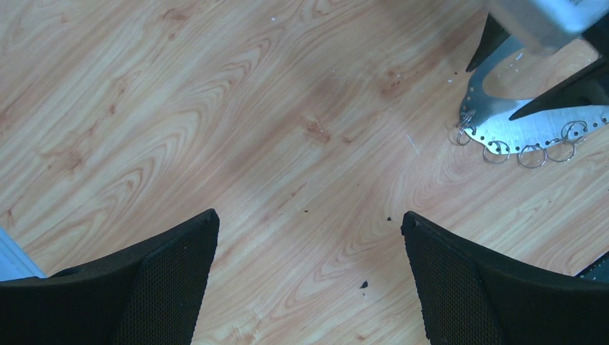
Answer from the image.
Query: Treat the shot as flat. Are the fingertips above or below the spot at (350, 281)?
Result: above
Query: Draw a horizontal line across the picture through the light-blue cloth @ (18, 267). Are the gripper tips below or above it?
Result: above
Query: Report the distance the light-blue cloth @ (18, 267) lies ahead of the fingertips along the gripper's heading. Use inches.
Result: 2.3 in
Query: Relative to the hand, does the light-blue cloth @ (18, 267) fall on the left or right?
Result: left
